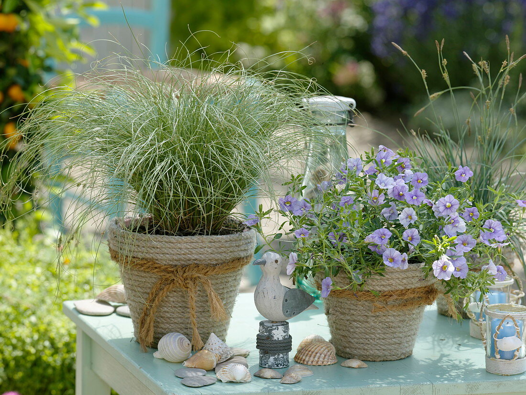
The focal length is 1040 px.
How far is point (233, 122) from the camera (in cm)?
121.1
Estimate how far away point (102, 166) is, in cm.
120.6
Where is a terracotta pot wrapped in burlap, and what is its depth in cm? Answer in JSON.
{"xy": [180, 280], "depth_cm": 119.7}
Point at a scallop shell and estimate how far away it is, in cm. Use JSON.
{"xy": [316, 354], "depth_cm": 120.0}
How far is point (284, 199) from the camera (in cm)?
122.4
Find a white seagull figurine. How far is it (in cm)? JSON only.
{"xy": [278, 293], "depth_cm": 118.6}
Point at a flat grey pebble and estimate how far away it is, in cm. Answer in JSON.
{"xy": [93, 307], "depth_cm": 139.2}
